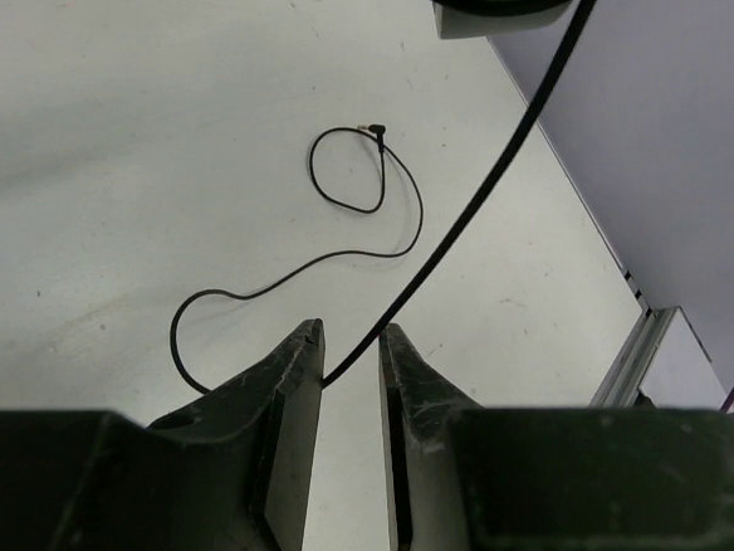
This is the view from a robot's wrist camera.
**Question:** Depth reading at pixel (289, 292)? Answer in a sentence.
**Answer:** Pixel (289, 292) appears at a camera distance of 33.4 cm.

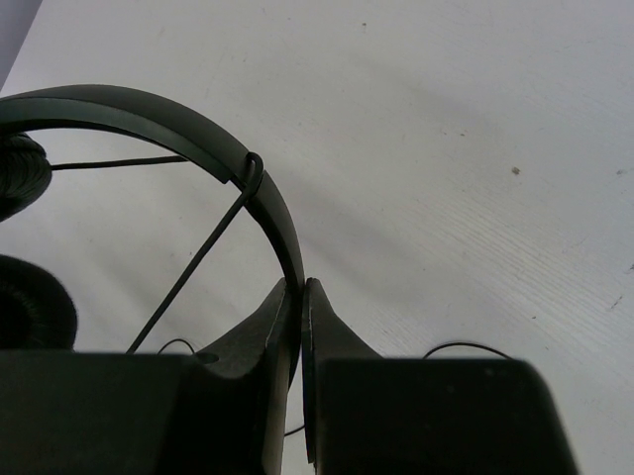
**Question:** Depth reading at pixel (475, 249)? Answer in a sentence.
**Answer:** Pixel (475, 249) appears at a camera distance of 33.7 cm.

